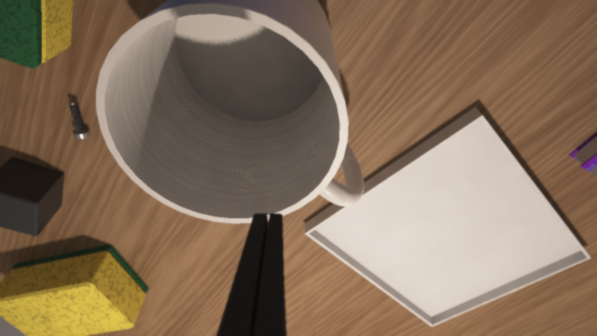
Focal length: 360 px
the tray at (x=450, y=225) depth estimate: 11.2 inches.
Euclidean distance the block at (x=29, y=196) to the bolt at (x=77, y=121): 2.3 inches.
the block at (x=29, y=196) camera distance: 9.3 inches.
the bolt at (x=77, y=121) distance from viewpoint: 9.0 inches.
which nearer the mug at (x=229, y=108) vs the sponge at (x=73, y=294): The mug.
